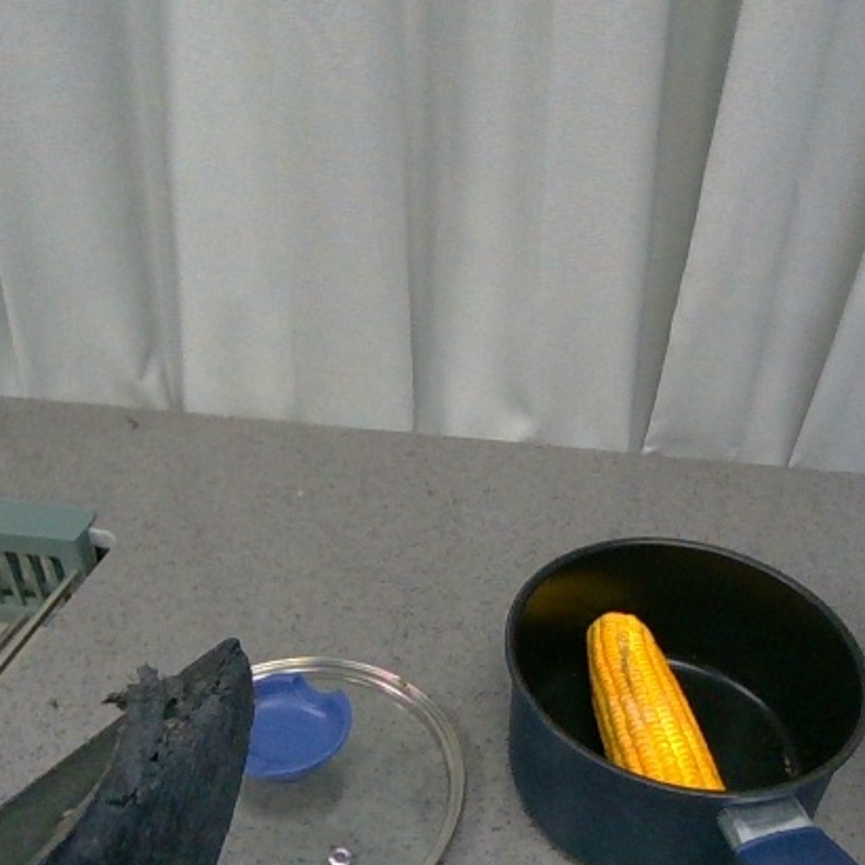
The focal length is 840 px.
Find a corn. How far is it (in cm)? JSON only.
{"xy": [649, 727], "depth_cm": 38.3}
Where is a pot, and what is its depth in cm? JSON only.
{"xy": [769, 668], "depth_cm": 45.6}
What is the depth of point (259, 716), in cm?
39.1
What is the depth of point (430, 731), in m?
0.449
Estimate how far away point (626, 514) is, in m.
0.643
